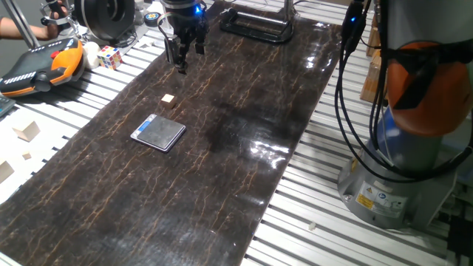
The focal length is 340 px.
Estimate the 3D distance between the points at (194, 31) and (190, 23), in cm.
5.2
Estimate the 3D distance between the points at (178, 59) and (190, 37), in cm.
5.7
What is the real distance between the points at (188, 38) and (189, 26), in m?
0.036
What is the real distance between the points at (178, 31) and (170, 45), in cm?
3.6
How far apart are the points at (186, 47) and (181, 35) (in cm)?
3.3
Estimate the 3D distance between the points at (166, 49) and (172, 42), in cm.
2.7
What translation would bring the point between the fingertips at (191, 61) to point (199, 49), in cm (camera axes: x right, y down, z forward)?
1.8, -3.4, 1.9
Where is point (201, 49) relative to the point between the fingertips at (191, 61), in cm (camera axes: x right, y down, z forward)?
2.2, -3.5, 1.5
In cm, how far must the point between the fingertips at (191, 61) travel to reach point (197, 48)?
4.4
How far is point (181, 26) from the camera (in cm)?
73.1
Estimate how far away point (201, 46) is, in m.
0.853
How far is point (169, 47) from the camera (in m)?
0.743
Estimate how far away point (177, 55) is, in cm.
75.4
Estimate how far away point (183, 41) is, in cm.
76.4
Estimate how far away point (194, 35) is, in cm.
79.4
